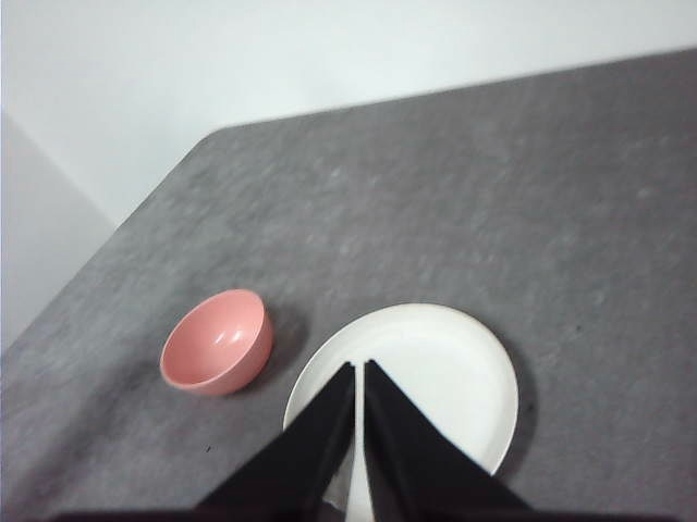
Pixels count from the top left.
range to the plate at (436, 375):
17.0 inches.
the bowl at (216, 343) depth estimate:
22.0 inches.
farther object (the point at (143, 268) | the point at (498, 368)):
The point at (143, 268).
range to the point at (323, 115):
34.9 inches.
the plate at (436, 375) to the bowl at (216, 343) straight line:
10.3 inches.
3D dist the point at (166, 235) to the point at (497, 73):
22.7 inches.
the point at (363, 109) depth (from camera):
33.2 inches.
